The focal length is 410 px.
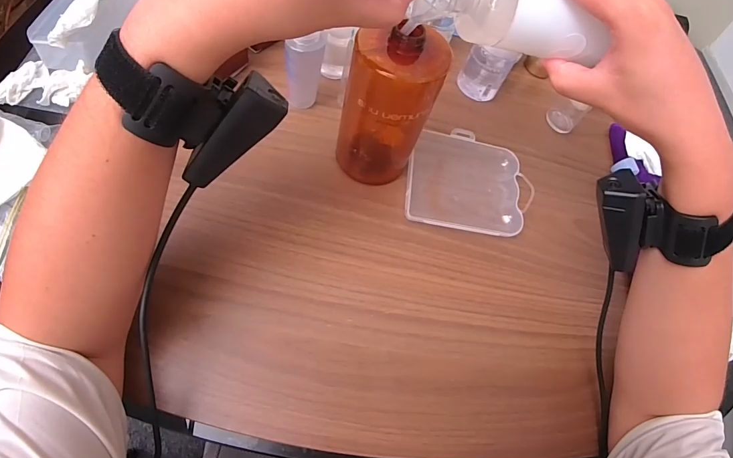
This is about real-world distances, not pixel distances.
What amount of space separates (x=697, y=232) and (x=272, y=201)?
326 millimetres

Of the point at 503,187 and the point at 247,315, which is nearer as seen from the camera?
the point at 247,315

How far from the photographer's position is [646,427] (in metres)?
0.244

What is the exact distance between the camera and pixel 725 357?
8.63 inches

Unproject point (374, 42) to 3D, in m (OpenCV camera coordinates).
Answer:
(0.004, -0.125, 0.257)

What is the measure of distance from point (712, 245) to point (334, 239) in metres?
0.287

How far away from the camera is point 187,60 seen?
0.160 metres

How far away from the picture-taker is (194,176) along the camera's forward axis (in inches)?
8.88

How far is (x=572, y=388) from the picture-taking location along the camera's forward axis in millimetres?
324

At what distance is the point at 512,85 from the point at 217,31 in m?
0.410

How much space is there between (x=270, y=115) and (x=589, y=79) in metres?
0.191

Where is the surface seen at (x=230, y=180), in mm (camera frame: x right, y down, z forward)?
(-123, -42, 358)

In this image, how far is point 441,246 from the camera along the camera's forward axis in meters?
0.359

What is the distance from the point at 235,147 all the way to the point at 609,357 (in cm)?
33.1

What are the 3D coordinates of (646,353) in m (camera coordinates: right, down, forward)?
(0.211, 0.100, 0.252)

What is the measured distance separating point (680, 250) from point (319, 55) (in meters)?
0.324

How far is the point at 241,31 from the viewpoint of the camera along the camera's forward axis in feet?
0.535

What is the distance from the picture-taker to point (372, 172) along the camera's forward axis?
0.369 metres

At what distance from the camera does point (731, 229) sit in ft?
0.627
